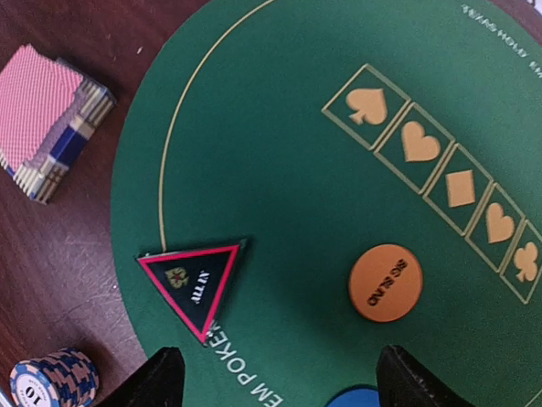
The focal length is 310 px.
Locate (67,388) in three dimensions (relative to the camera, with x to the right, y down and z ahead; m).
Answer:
(-0.118, 0.107, 0.131)

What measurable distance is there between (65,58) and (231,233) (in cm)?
20.8

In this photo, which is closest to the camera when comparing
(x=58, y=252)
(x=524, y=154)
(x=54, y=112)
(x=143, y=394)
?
(x=143, y=394)

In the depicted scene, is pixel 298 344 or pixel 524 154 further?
pixel 524 154

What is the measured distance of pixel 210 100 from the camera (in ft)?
0.649

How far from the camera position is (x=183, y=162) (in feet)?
0.623

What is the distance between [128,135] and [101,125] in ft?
0.086

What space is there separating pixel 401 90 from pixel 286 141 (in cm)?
9.8

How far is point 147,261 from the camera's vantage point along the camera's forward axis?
16.9cm

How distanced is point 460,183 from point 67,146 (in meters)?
0.274

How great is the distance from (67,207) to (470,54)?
350 millimetres

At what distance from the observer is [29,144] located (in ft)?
0.503

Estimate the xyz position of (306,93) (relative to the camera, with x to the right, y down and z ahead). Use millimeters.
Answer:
(24, -74, 201)

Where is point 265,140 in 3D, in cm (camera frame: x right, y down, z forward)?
(-0.4, -4.0, 19.4)

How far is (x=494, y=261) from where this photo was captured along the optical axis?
0.610 ft

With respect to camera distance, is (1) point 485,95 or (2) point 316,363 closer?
(2) point 316,363

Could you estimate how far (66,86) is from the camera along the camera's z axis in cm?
16.1

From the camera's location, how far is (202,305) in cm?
16.6

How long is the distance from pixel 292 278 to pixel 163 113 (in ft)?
0.446

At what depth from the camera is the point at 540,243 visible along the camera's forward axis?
0.623ft

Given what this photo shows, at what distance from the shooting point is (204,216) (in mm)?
185

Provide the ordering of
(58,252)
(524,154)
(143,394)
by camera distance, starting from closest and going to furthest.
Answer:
(143,394)
(58,252)
(524,154)

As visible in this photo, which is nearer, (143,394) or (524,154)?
(143,394)
